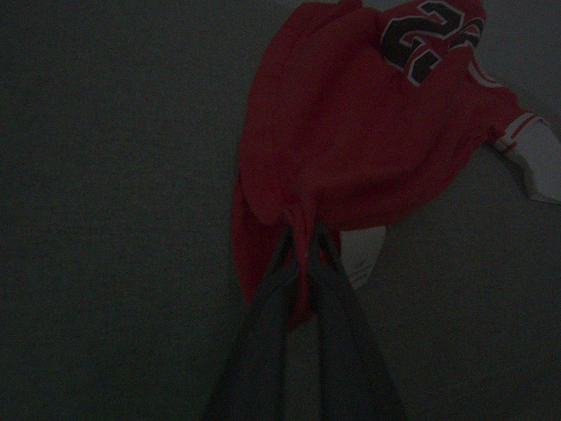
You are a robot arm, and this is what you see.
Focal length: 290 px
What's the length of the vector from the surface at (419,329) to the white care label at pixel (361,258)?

4.6 cm.

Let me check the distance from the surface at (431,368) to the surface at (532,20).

86.2 cm.

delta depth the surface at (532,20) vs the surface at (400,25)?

37.0 cm.

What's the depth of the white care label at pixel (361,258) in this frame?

12.1 cm.

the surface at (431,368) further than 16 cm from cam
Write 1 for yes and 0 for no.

0

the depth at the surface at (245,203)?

12.8 cm.

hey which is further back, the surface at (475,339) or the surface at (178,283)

The surface at (475,339).

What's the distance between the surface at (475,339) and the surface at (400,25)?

22.5 cm.

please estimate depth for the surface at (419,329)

12.9 cm.

